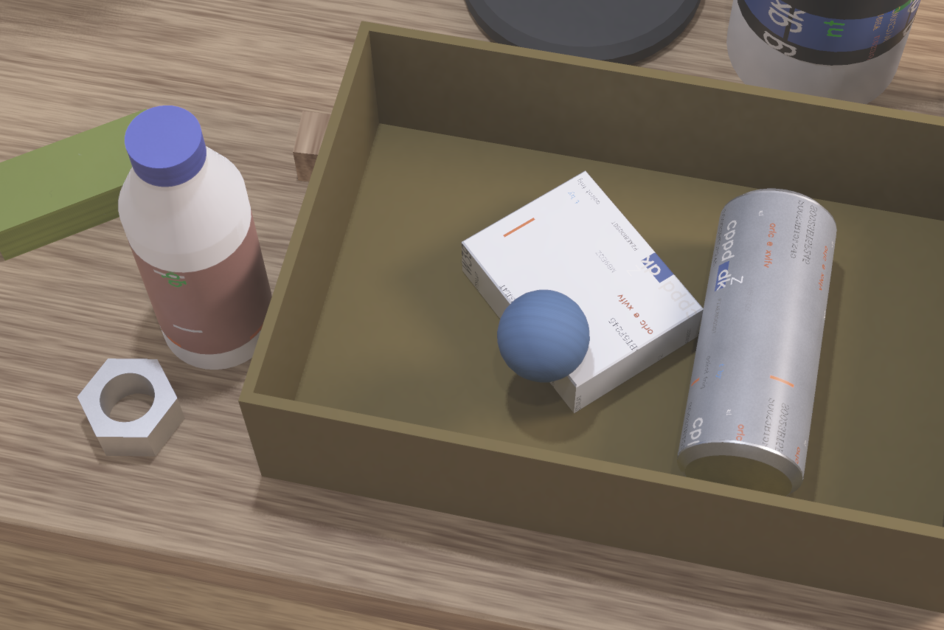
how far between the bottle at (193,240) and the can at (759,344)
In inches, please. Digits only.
9.4

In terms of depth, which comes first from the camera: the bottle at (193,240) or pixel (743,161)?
bottle at (193,240)

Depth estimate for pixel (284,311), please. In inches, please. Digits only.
27.4

